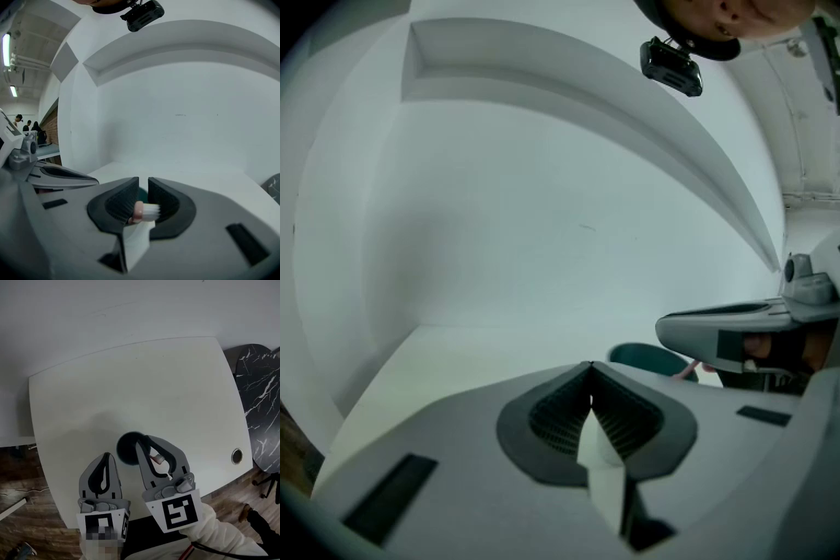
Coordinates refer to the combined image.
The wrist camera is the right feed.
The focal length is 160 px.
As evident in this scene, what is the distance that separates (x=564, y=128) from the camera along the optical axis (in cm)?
35.3

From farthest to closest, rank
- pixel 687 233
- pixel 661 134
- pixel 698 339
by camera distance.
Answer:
pixel 687 233, pixel 661 134, pixel 698 339

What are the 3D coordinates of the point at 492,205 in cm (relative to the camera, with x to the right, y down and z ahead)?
(-15.8, -17.1, 35.7)

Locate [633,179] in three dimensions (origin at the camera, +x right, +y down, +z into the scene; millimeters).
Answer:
(224, -322, 440)

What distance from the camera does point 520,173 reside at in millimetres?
357

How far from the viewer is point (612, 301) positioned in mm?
508

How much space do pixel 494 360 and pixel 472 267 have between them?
21.1 centimetres

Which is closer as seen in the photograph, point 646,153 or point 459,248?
point 459,248

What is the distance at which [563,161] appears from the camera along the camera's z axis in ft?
1.232

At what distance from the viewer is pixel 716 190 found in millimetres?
583

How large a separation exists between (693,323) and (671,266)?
59.8cm

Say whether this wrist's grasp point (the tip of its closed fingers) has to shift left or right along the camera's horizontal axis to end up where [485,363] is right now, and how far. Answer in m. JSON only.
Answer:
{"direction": "left", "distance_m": 0.169}

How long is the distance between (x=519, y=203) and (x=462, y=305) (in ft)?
0.912

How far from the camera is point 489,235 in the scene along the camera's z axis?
0.370 m

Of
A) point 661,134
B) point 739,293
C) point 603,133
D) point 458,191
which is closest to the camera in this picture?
point 458,191

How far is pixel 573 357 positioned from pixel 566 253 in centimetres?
25.6

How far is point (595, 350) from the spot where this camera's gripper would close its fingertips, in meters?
0.281

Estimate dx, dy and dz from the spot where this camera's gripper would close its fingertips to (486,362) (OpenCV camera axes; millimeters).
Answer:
(-169, 99, 179)

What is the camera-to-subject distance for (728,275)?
779mm

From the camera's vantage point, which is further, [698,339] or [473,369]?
[473,369]

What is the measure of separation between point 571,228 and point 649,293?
378 millimetres

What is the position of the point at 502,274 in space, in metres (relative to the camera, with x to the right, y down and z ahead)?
(-0.139, -0.014, 0.396)

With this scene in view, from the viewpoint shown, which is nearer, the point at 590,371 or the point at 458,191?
the point at 590,371

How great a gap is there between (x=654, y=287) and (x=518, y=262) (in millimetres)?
486

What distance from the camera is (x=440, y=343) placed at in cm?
30.7

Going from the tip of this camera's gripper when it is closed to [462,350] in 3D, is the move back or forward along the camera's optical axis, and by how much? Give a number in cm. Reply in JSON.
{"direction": "forward", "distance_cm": 19.9}

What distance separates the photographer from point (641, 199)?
462 millimetres
